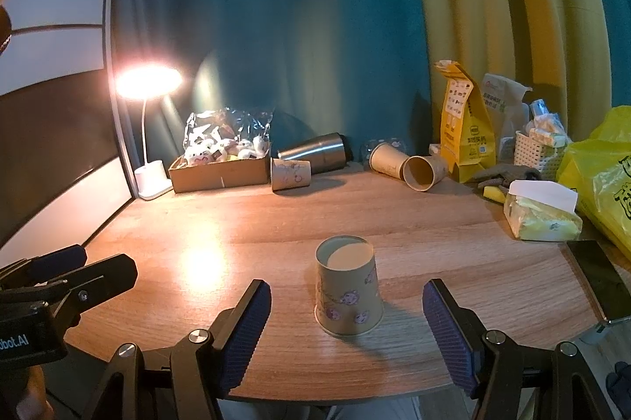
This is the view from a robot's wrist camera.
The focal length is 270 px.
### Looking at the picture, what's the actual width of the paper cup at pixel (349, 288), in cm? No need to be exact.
roughly 6 cm

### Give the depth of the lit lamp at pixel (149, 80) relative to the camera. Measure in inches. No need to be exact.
roughly 19 in

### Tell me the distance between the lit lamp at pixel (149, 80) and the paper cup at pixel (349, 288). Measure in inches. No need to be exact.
roughly 27 in

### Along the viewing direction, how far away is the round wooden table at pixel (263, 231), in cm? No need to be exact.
roughly 43 cm

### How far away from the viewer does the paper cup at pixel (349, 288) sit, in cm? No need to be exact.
roughly 23 cm

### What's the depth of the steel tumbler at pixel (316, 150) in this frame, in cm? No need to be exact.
roughly 62 cm

